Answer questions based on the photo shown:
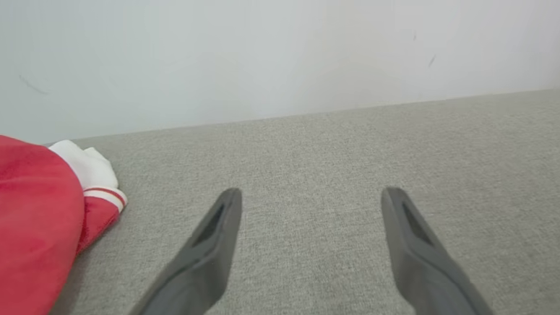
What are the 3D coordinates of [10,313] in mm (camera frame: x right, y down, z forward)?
(-106, 61, 140)

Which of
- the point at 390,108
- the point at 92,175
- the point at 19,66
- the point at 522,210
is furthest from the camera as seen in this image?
the point at 19,66

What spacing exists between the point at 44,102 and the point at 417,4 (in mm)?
522

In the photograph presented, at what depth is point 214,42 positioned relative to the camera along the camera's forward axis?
1.561ft

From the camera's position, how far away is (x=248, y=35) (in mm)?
475

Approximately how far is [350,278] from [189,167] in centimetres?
15.8

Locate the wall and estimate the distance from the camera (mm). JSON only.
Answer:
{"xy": [278, 7], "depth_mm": 464}

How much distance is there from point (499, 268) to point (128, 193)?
0.759ft

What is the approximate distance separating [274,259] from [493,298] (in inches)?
4.09

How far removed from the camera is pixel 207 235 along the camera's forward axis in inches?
3.54

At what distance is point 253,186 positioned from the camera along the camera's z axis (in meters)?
0.242

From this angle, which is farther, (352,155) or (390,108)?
(390,108)

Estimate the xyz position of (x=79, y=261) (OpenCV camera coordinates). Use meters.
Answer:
(-0.109, 0.057, 0.197)

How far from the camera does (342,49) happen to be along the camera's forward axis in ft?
1.630

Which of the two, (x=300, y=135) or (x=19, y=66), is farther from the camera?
(x=19, y=66)

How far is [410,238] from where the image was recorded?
0.253ft

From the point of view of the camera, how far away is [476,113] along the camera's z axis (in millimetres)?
325

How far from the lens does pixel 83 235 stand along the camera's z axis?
0.197 meters
